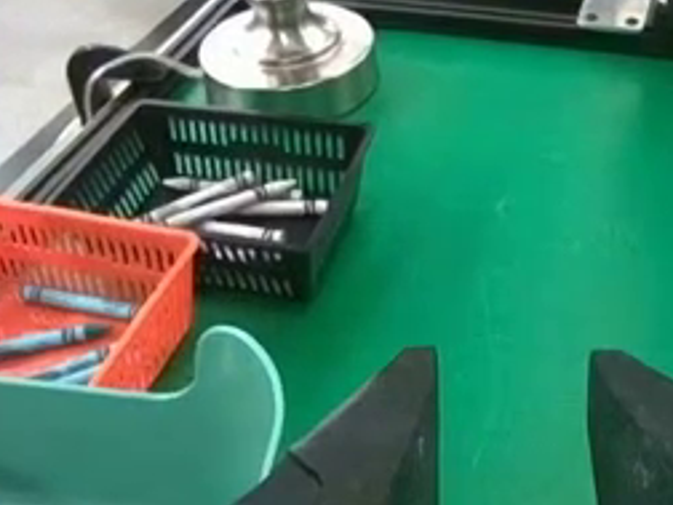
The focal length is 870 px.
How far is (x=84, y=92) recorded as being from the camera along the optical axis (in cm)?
65.4

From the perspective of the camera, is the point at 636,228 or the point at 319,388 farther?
the point at 636,228

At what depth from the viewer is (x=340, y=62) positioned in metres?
0.602

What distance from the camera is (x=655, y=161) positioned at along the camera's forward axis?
53.1 cm

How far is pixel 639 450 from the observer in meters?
0.082

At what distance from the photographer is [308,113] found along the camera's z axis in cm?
59.8

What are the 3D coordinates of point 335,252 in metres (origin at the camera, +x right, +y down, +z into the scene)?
(0.001, 0.000, 0.505)

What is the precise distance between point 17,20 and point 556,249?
2.517 metres

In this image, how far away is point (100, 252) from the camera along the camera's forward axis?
0.472 metres

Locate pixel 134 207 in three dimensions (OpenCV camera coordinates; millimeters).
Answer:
(-120, -28, 544)

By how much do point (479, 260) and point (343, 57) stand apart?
0.660 ft

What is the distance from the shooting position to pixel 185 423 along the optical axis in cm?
34.2

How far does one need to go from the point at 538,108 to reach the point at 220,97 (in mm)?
221

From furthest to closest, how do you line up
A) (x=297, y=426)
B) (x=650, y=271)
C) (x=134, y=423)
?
(x=650, y=271), (x=297, y=426), (x=134, y=423)

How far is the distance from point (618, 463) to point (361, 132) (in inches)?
16.66

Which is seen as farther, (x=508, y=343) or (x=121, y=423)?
(x=508, y=343)

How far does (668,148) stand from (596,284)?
0.449 feet

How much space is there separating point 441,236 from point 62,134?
1.847 meters

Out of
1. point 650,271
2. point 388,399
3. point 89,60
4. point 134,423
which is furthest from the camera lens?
point 89,60

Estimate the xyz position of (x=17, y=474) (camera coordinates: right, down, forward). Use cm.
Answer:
(-13.6, 9.6, 39.2)

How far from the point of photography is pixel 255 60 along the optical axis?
61.0 cm

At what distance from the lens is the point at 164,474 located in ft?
1.200

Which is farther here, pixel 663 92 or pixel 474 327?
pixel 663 92
